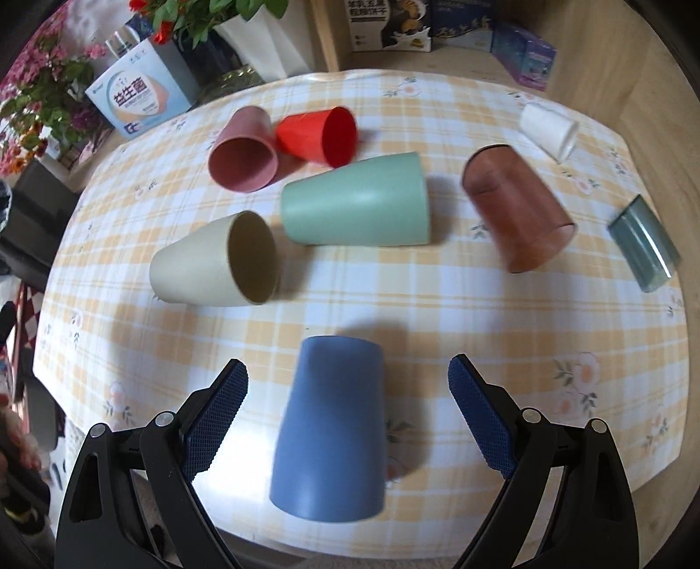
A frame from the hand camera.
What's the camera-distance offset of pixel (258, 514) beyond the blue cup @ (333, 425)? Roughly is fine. 4 cm
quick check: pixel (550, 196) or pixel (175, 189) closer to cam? Pixel (550, 196)
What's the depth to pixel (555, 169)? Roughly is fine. 23 cm
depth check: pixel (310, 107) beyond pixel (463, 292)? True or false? True
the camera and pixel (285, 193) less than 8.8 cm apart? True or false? False
